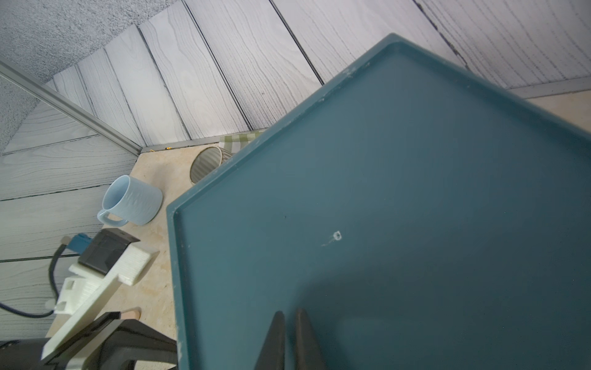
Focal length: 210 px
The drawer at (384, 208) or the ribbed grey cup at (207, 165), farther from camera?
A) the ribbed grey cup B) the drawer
A
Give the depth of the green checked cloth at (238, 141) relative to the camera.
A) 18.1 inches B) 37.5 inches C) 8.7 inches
A
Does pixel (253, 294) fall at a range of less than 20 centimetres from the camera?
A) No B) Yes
B
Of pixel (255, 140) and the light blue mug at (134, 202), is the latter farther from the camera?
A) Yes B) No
A
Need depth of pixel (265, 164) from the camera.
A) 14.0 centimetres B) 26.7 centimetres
A
